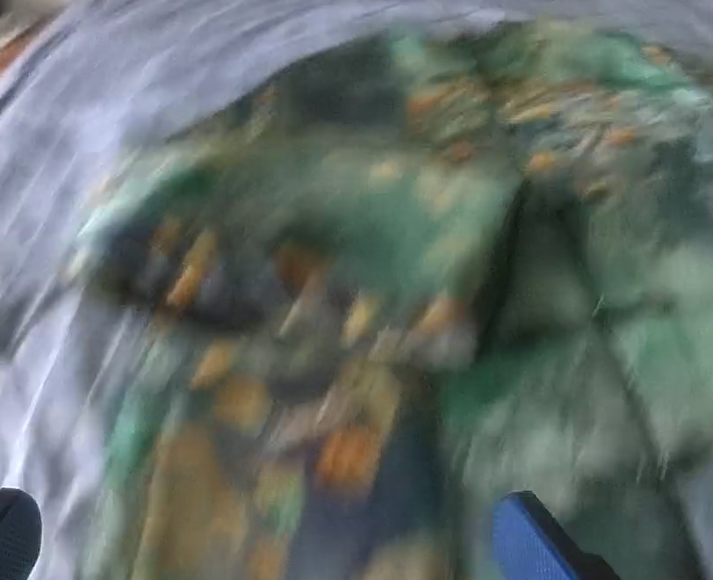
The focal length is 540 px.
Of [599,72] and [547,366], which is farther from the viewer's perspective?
[599,72]

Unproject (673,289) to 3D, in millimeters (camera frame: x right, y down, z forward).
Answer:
(185, -5, 278)

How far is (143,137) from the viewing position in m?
0.549

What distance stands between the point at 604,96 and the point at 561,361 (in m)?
0.279

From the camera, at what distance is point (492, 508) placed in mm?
212

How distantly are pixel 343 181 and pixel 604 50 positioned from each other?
1.107 feet

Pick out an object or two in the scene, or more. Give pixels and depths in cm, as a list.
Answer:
- green patterned jacket [488,355]: 27.5 cm

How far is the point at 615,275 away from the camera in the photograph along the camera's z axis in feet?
0.983

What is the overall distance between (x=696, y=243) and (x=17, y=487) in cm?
46.8

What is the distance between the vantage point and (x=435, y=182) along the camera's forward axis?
350 millimetres

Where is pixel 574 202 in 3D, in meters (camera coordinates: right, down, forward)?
(0.148, -0.060, 0.343)

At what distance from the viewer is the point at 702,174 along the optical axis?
32.2cm

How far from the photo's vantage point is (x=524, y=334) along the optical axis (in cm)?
28.3

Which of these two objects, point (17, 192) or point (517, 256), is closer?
point (517, 256)

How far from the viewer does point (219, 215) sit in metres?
0.323

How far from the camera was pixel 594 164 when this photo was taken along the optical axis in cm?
36.2

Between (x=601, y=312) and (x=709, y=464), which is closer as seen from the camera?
(x=709, y=464)

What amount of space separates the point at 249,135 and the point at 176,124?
18.5 cm
